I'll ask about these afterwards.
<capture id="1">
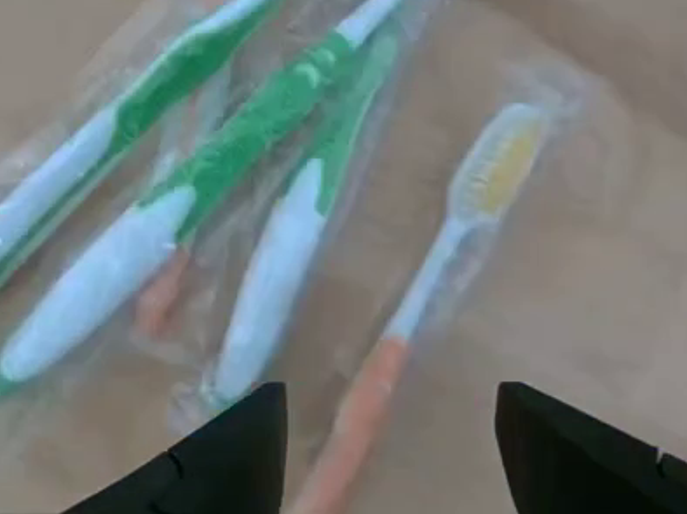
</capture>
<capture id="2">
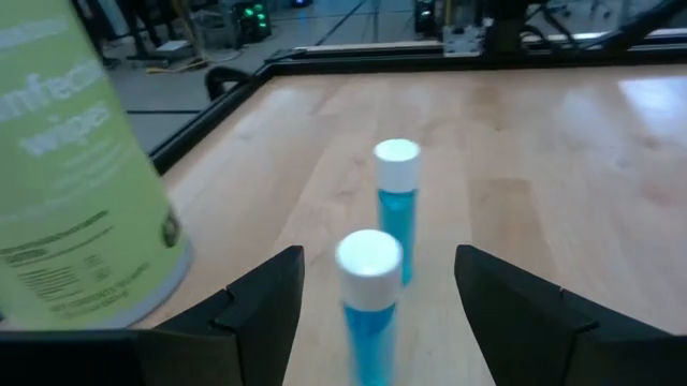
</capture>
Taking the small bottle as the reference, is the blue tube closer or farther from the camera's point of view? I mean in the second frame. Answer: farther
